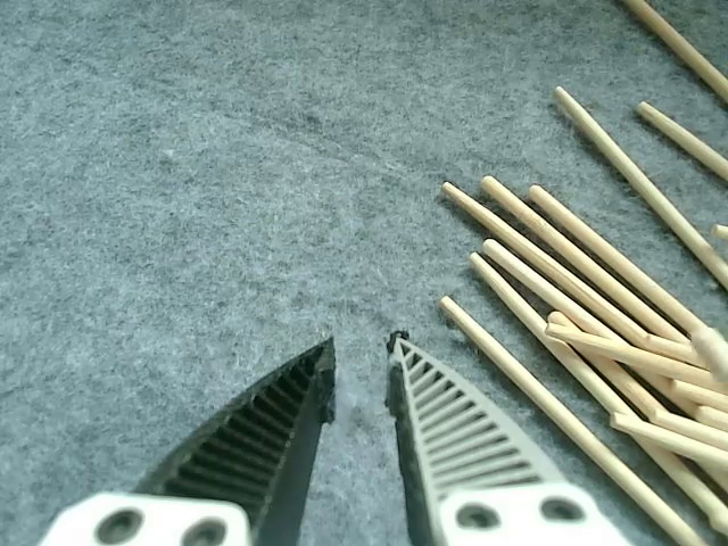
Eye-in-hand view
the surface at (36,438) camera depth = 16.2 cm
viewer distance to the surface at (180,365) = 16.9 cm
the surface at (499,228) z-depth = 18.0 cm
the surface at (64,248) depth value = 19.1 cm
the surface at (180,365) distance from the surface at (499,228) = 11.8 cm
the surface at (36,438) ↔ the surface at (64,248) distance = 6.8 cm
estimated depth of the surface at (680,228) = 17.8 cm
